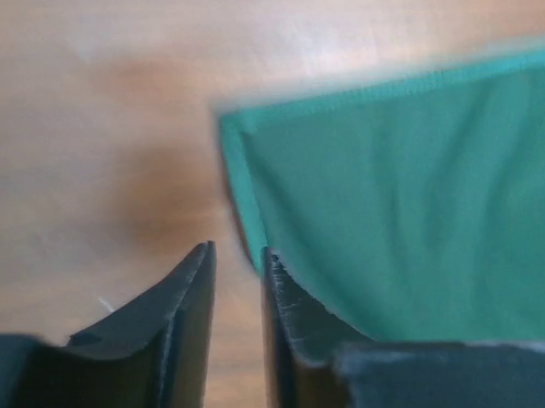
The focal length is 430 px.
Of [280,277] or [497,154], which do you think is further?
[497,154]

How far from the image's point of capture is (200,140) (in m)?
0.175

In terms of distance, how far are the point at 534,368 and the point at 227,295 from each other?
17.2cm

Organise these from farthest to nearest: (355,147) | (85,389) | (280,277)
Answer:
(355,147) → (280,277) → (85,389)

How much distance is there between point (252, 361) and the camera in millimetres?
211

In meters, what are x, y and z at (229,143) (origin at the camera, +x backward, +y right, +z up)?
(-0.178, -0.018, 0.025)

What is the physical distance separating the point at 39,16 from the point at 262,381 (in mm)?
187

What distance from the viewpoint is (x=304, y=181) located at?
0.625ft

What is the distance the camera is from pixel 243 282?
0.198m

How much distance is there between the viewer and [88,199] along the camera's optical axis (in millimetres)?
170

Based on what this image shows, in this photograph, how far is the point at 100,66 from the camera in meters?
0.158

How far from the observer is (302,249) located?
20.0 cm

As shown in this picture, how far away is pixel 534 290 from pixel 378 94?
0.150 metres

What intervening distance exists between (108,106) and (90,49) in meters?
0.022

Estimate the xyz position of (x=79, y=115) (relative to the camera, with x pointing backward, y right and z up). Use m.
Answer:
(-0.161, -0.075, 0.034)

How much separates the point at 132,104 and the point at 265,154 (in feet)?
0.190

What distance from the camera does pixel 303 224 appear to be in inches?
7.72

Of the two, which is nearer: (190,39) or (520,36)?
(190,39)

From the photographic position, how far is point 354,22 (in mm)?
177

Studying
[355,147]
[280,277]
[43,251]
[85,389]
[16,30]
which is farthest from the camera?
[355,147]

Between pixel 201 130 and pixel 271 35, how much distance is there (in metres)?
0.048

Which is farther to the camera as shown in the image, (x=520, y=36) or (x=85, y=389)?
(x=520, y=36)

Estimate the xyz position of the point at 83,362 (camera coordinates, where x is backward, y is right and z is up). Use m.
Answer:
(-0.045, -0.020, -0.017)
